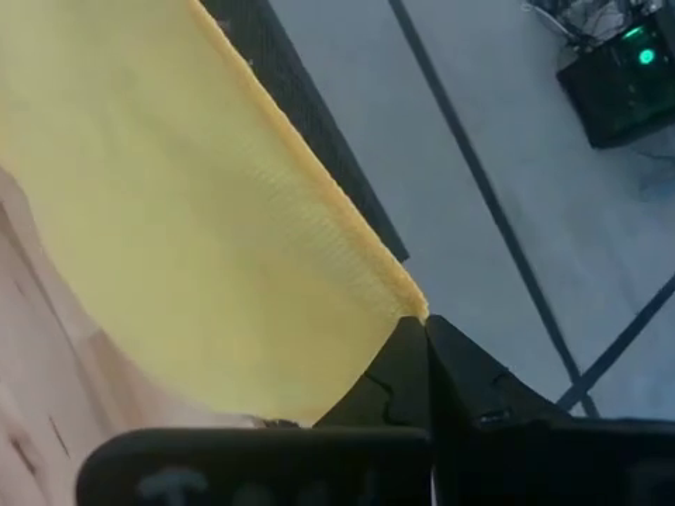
Prompt: How far from the camera would you say the spot at (668, 89) is, in m? Number only.
Response: 1.96

Prompt: depth of the spot at (553, 153)
I need it in m. Number only.
Response: 2.10

Prompt: Let me know how far beyond the spot at (359, 148) the spot at (544, 225) sits along the viewing direction. I need it in m. Number only.
Response: 0.37

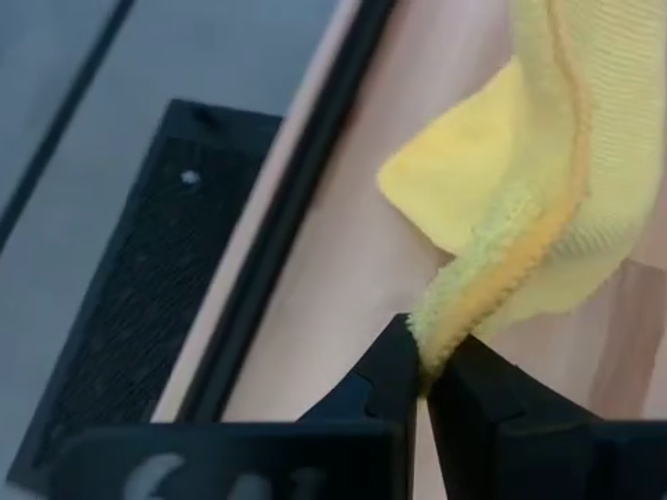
Prompt: How far from the camera would you say the spot at (506, 415) is, in m? Number only.
Response: 0.06

Prompt: depth of the spot at (285, 161)
I need it in m. Number only.
Response: 0.31

Prompt: Let me know how far beyond the spot at (238, 350) the spot at (217, 153) sits along the viewing direction. I need it in m. Number only.
Response: 0.39

